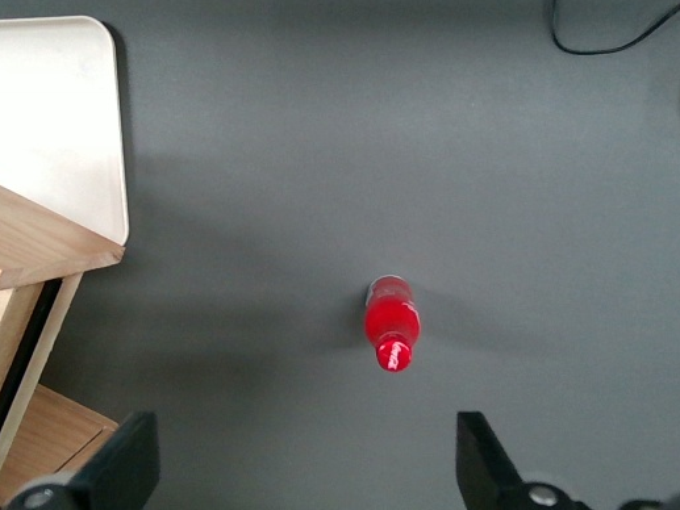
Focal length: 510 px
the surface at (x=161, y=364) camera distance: 24.5 inches
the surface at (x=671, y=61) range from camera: 20.9 inches
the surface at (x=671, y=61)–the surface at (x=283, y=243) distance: 18.1 inches
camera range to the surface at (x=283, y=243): 23.1 inches
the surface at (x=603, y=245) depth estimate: 22.2 inches
